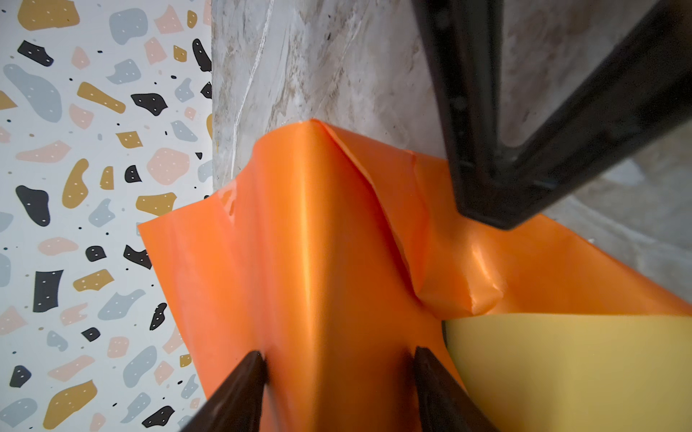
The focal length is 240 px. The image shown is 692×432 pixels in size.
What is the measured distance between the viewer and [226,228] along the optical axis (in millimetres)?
120

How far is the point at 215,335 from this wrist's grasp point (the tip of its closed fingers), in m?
0.075

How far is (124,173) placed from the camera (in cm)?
37.0

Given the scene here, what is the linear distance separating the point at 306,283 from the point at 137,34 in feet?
1.699

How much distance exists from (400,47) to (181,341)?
20.39 inches

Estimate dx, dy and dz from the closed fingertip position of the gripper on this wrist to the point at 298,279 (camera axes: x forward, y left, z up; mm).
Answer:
(-30, 12, 37)

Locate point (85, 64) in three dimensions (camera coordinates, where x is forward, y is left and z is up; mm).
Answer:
(338, 358, 211)

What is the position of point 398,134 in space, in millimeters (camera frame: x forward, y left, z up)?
(137, -32, 48)

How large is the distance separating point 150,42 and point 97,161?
7.54 inches

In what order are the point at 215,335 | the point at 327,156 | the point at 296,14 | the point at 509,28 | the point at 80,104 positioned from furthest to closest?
1. the point at 80,104
2. the point at 296,14
3. the point at 215,335
4. the point at 509,28
5. the point at 327,156

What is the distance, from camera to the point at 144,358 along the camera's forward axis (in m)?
0.395

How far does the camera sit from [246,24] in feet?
0.950

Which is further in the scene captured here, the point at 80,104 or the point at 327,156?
the point at 80,104

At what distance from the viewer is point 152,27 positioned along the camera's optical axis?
37.9cm

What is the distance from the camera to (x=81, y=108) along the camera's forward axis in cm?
33.8

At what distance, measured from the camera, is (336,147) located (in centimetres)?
6.8

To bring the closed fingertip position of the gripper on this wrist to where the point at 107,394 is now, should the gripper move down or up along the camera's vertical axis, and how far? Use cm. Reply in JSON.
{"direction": "down", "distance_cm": 19.0}

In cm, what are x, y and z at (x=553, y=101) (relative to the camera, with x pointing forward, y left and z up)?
(8.8, -7.7, 4.2)

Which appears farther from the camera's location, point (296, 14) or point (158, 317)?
point (158, 317)

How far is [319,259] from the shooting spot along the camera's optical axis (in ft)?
0.215

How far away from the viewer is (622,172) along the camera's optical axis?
0.075m

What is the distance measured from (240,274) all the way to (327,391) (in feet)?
0.215

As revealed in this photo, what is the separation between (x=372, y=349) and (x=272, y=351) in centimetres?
3.2

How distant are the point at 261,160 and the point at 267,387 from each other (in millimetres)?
74

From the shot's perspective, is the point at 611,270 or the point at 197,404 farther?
the point at 197,404

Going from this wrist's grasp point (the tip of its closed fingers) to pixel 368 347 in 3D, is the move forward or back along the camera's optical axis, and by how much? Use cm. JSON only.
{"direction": "back", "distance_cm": 2.1}

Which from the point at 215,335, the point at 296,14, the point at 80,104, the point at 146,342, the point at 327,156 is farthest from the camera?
the point at 146,342
